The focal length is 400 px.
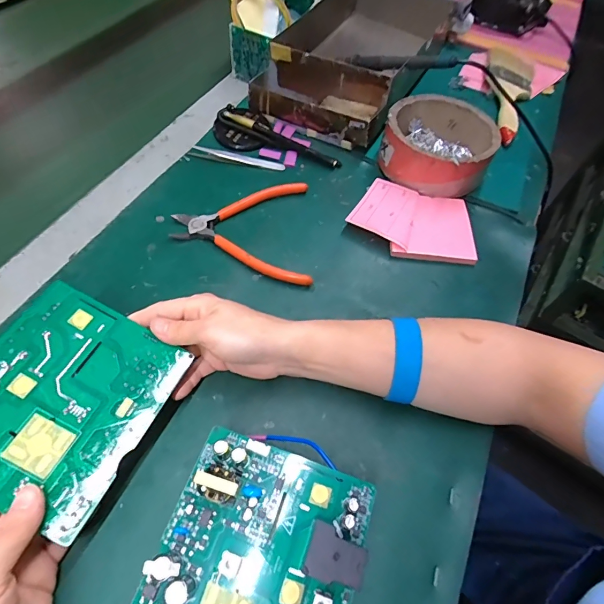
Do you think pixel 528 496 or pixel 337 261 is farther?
pixel 528 496

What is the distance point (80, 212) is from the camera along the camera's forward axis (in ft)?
1.32

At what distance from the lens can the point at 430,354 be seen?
277mm

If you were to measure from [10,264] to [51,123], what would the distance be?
10.40 inches

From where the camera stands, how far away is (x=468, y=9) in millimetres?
598

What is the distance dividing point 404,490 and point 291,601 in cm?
10.7

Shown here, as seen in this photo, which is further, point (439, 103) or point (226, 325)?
point (439, 103)

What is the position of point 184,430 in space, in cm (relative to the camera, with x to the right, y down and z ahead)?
(-8.8, 9.6, 29.9)

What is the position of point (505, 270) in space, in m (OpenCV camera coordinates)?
(0.200, -0.031, 0.391)

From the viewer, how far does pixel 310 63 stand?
18.37 inches

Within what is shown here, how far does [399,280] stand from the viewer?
1.269 ft

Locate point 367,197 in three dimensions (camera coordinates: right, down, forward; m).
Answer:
(0.071, -0.114, 0.434)

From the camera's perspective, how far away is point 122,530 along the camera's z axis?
261 mm

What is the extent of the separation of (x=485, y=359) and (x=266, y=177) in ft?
0.99

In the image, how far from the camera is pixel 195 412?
0.31m

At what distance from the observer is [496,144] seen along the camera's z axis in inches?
16.54

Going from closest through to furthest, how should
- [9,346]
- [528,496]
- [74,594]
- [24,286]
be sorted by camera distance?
[74,594], [9,346], [24,286], [528,496]

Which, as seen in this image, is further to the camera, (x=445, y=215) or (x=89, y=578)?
(x=445, y=215)

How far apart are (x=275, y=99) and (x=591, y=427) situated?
443 millimetres

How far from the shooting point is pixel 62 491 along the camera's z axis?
0.776 ft

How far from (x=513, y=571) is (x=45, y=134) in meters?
0.73

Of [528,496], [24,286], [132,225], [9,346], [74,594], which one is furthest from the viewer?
[528,496]

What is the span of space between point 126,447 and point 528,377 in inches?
10.79
